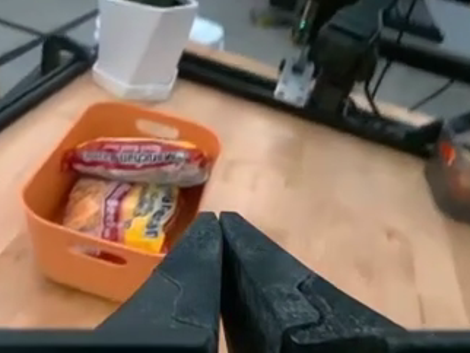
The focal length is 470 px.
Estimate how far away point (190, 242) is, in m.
0.087
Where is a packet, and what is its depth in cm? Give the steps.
Pixel: (123, 212)
Opposite edges: (68, 195), (172, 221)
Size in the image = √((172 - 68)² + (221 - 195)²) = 107 px
Physical size ≈ 9.7 cm
Distance = focal length × physical size / size in the image = 470 × 9.7 / 107 = 42.6 cm
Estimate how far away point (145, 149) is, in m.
0.426
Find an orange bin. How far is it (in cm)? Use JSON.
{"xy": [110, 273], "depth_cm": 36.3}
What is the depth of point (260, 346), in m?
0.072
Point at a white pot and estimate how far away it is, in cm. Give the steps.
Pixel: (142, 29)
Opposite edges: (98, 34), (183, 49)
Size in the image = √((183 - 98)² + (49 - 34)²) = 86 px
Physical size ≈ 11.9 cm
Distance = focal length × physical size / size in the image = 470 × 11.9 / 86 = 65.0 cm
